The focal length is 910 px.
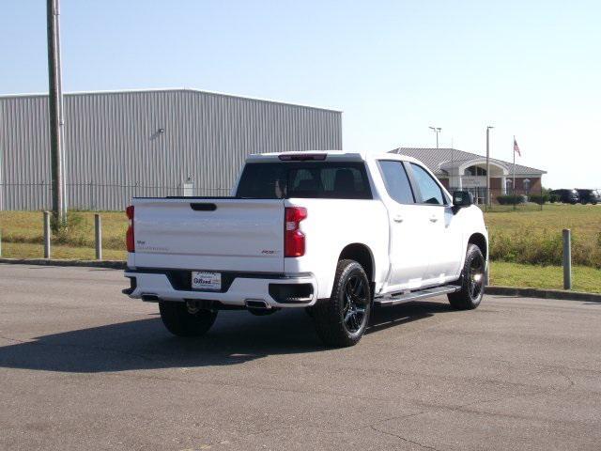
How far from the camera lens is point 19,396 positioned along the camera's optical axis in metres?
7.12

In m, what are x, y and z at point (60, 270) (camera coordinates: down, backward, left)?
(0.94, -19.11, 5.06)

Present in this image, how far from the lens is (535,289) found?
1471 centimetres

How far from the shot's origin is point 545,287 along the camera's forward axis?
1522cm

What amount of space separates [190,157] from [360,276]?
44.0 m

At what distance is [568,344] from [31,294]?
326 inches

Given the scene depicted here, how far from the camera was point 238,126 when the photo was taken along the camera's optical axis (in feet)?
178

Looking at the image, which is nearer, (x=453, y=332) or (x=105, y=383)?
(x=105, y=383)

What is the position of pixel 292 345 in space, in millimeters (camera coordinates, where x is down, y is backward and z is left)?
(1252, -9484, 83)

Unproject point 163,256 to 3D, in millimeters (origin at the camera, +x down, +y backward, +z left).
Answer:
(306, -9094, 1370)

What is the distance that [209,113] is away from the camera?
53062 mm

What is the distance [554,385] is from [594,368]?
0.91 meters

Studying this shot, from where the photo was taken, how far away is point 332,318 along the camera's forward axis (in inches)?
352

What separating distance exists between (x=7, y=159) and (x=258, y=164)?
39.8m

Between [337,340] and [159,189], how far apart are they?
4301 centimetres

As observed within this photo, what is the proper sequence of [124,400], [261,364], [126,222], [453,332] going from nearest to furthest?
[124,400] < [261,364] < [453,332] < [126,222]

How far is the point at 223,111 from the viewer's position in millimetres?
53656

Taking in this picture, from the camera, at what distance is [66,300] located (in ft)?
43.7

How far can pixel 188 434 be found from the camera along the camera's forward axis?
19.8 ft

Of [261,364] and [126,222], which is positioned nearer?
[261,364]

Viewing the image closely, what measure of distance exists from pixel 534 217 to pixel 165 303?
159 ft

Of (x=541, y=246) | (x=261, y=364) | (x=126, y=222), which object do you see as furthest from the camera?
(x=126, y=222)

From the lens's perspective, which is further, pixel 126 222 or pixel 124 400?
pixel 126 222
